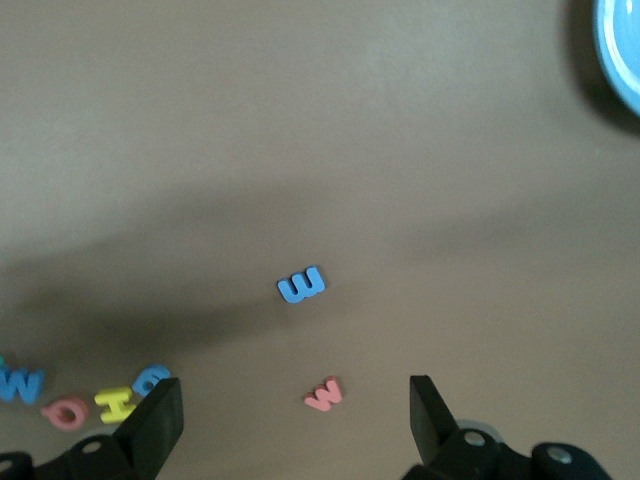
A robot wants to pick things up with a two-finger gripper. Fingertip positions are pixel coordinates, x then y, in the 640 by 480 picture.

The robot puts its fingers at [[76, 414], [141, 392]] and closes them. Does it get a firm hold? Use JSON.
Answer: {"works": false, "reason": "blocked"}

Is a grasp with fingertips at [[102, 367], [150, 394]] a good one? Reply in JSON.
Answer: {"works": false, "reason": "slips"}

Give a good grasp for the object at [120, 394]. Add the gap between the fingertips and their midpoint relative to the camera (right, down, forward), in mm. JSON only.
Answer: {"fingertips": [[89, 386], [137, 412]], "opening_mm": 50, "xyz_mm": [-198, 150, 365]}

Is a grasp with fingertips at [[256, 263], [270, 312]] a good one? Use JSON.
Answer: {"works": false, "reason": "misses"}

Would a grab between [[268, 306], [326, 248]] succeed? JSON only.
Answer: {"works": true}

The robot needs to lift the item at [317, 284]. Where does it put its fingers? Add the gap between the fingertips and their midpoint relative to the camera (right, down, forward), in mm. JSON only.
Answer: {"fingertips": [[297, 257], [306, 306]], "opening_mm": 47, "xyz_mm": [-18, 36, 341]}

